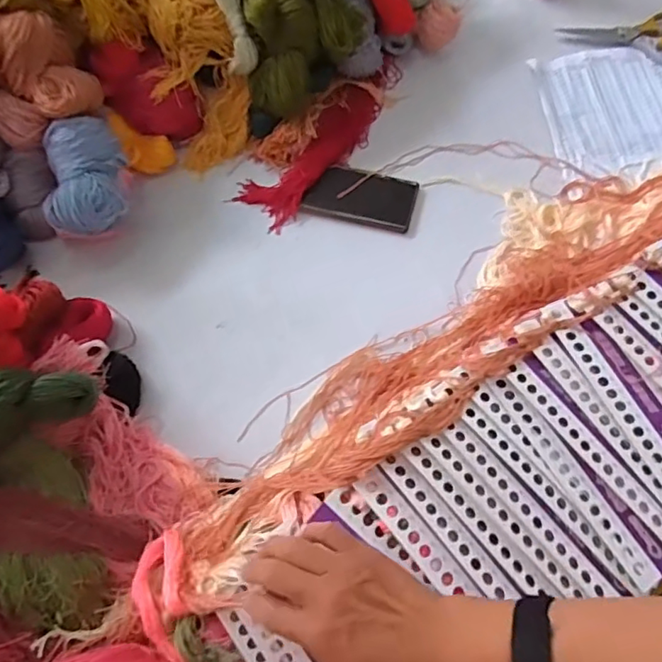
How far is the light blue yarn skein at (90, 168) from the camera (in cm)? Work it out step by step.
Edges: (85, 115), (85, 235)
True span ≈ 14.3 cm
Apparent span = 235 - 115 = 120 px
Focal length ≈ 560 px
Depth = focal length × true span / apparent span = 560 × 14.3 / 120 = 66.7 cm
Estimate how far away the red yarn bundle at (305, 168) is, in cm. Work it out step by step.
Edges: (249, 205), (369, 93)
True span ≈ 22.1 cm
Apparent span = √((369 - 249)² + (205 - 93)²) = 164 px
Depth = focal length × true span / apparent span = 560 × 22.1 / 164 = 75.5 cm
